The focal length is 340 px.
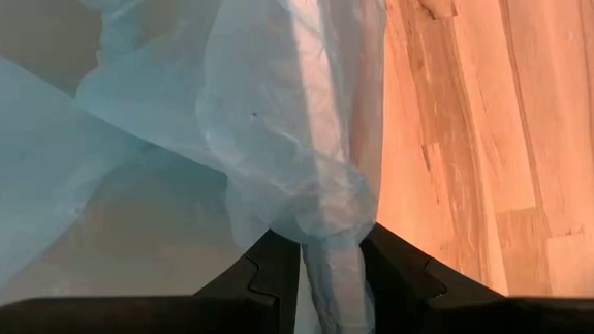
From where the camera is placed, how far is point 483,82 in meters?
0.342

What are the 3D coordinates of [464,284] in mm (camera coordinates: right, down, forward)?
(31, 22, 61)

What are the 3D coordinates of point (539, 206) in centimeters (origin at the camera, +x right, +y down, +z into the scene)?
(24.9, 4.0, 33.6)

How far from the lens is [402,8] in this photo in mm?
346

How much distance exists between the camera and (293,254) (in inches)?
3.20

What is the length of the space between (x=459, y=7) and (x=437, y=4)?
23 millimetres

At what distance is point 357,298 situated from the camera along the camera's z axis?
8.3 centimetres

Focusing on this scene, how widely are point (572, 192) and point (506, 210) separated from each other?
70 millimetres

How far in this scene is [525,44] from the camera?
0.341 m

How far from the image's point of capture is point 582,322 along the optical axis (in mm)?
35

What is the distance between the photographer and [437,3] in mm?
345

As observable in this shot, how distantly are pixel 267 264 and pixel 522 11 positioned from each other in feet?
1.330

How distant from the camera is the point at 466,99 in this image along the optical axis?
34.2 centimetres

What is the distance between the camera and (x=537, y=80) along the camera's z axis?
0.340 metres

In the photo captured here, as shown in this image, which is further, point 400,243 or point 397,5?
point 397,5

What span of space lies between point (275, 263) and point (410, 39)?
33.7cm

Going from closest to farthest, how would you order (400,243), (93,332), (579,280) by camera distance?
(93,332)
(400,243)
(579,280)

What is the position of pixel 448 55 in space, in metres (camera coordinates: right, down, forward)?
(0.157, -0.115, 0.343)

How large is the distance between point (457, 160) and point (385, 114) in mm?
87

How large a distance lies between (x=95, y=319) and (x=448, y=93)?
1.204 feet

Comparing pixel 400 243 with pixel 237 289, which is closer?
pixel 237 289

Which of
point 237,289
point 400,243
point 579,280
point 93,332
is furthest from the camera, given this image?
point 579,280

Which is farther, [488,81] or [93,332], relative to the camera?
[488,81]
